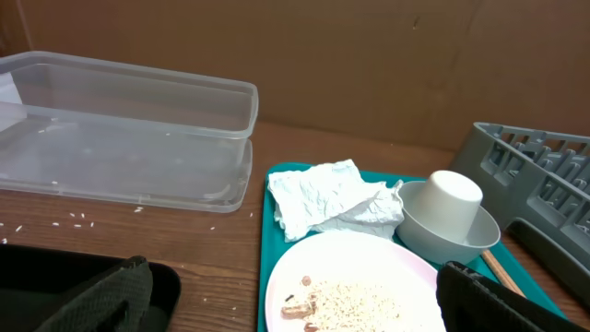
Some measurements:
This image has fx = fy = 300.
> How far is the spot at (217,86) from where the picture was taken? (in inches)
17.7in
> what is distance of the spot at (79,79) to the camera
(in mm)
434mm
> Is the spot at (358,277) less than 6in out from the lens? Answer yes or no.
no
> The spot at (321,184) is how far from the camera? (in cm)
37.3cm
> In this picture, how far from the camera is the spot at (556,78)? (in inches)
22.9in
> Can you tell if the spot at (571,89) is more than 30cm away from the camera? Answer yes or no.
yes
